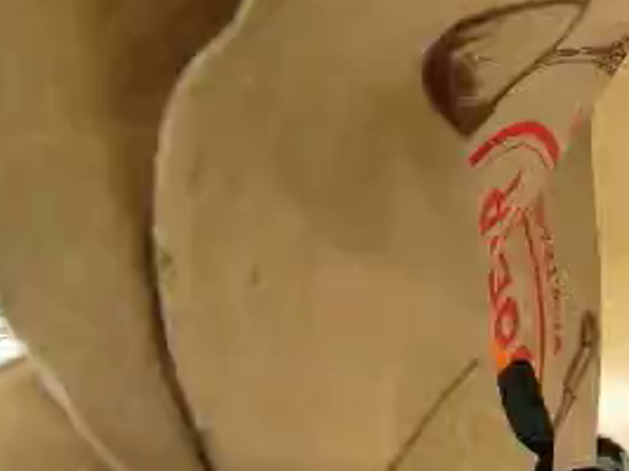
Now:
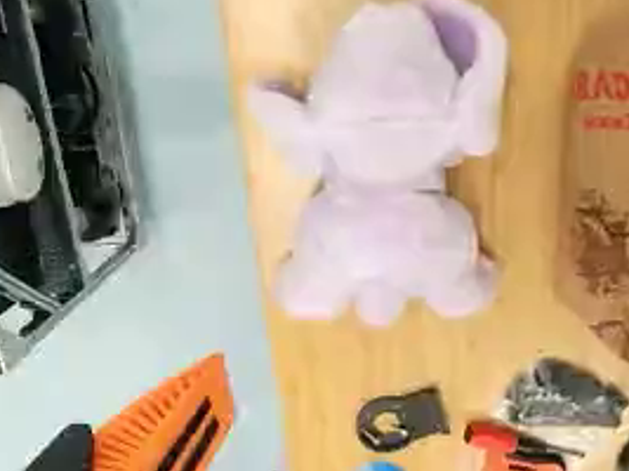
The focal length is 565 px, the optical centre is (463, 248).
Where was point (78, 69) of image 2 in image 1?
hidden
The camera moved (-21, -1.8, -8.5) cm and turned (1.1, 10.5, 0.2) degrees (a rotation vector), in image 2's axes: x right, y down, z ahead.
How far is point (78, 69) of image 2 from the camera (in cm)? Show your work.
In image 1: hidden, so can't triangulate
Depth ≈ 94.8 cm
